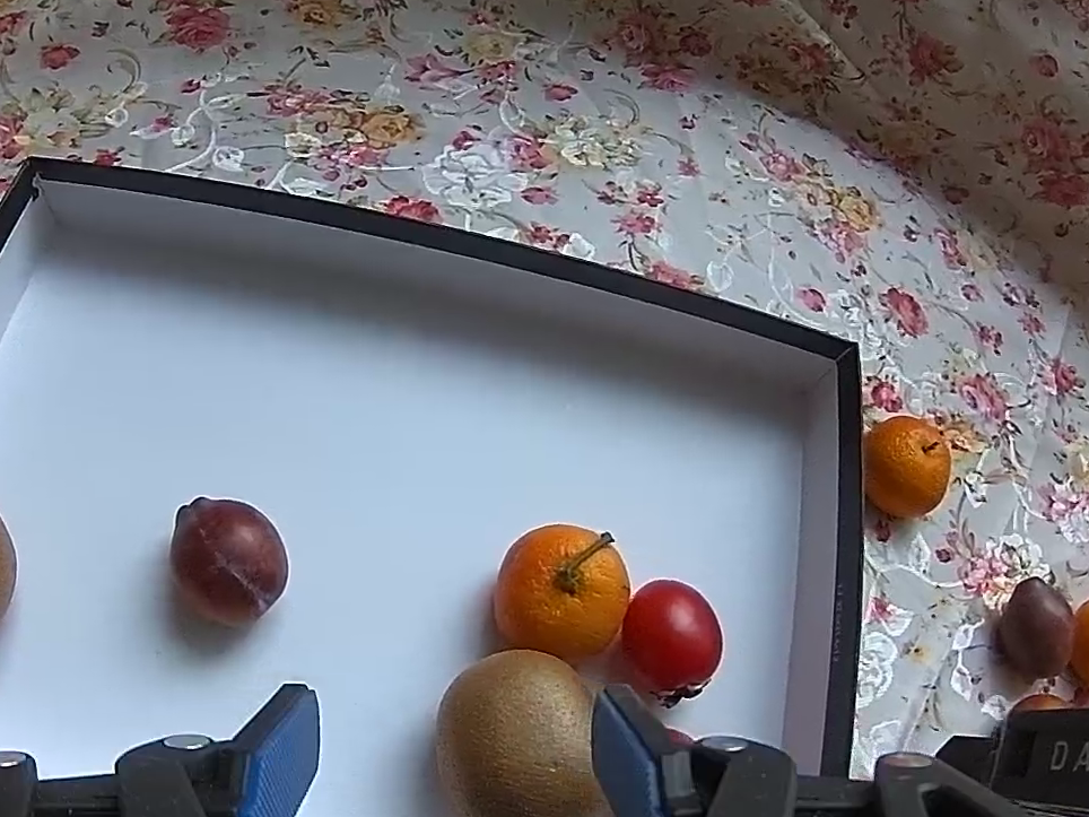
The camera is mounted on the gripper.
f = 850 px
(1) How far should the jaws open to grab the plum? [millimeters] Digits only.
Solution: 37
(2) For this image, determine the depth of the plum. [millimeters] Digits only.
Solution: 244
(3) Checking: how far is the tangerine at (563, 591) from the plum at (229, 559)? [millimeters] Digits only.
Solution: 100
